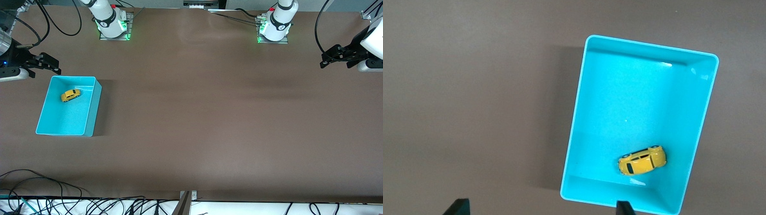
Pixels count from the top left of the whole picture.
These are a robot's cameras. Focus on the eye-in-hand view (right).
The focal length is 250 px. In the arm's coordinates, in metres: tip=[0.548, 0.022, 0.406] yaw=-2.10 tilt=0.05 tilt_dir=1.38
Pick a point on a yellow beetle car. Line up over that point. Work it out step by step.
Yellow beetle car: pixel (642, 160)
Spot straight below the gripper: (564, 118)
Error right in the picture ~ 0.170 m
Error up in the picture ~ -0.089 m
Picture right, in the arm's axes = (cos(yaw), sin(yaw)) = (cos(-2.10), sin(-2.10)) = (-0.505, -0.863)
Picture up, in the arm's axes = (-sin(yaw), cos(yaw)) = (0.863, -0.505)
Move = error right * picture right + error up * picture up = 0.170 * (-0.505, -0.863) + (-0.089) * (0.863, -0.505) = (-0.163, -0.102) m
Target = tip + move = (0.548, 0.022) + (-0.163, -0.102) = (0.385, -0.080) m
Distance to move = sqrt((-0.163)**2 + (-0.102)**2) = 0.192 m
Lined up already (within 0.02 m)? 0.192 >= 0.02, so no
